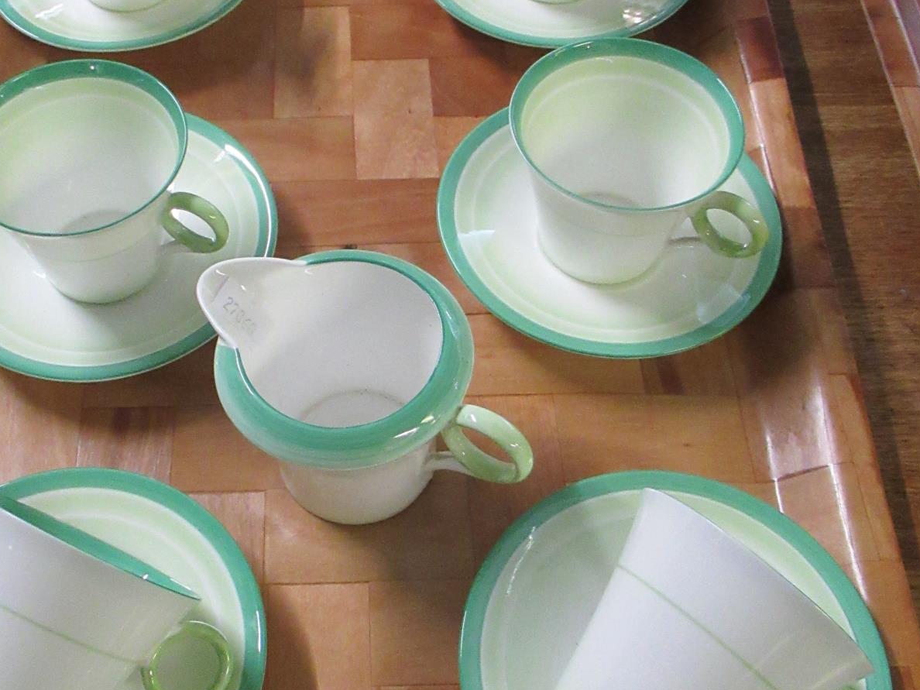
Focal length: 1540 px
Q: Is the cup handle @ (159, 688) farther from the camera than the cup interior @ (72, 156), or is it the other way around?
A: The cup interior, I'd say.
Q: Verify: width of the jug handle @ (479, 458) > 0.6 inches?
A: yep
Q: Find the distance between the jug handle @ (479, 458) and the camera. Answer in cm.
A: Somewhere near 50.6 centimeters.
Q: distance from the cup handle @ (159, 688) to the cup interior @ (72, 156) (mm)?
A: Somewhere around 215 millimeters.
